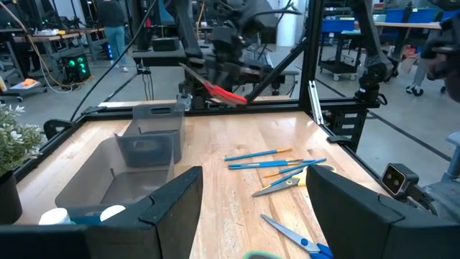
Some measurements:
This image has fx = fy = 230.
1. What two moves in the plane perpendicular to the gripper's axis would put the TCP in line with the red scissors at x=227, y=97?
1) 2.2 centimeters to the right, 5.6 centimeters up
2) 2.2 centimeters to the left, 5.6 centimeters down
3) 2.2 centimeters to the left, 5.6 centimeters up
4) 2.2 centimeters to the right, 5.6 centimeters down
2) 2.2 centimeters to the left, 5.6 centimeters down
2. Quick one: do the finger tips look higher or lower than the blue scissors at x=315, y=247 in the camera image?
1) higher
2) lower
1) higher
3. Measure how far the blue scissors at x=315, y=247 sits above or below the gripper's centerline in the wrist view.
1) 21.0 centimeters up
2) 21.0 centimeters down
2) 21.0 centimeters down
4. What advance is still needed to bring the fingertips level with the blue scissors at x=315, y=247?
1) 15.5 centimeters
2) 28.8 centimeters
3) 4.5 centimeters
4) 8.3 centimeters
1) 15.5 centimeters
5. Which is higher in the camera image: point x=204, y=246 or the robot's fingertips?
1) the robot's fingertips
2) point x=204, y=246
1) the robot's fingertips
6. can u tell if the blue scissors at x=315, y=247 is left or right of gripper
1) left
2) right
2) right
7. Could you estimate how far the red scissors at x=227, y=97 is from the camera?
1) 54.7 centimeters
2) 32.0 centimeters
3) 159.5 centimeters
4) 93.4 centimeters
1) 54.7 centimeters
